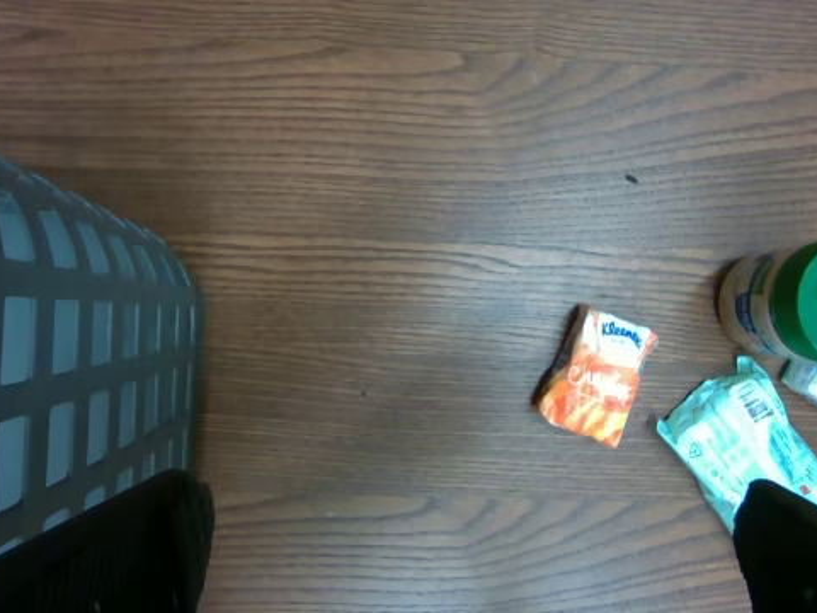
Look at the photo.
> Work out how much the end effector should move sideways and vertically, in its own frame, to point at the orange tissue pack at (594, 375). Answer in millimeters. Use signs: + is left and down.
[-74, 107]
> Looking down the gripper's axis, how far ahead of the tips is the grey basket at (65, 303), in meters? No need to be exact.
0.10
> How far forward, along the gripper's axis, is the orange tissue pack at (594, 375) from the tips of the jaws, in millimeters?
205
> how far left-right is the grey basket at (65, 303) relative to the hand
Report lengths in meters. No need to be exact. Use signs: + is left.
0.14
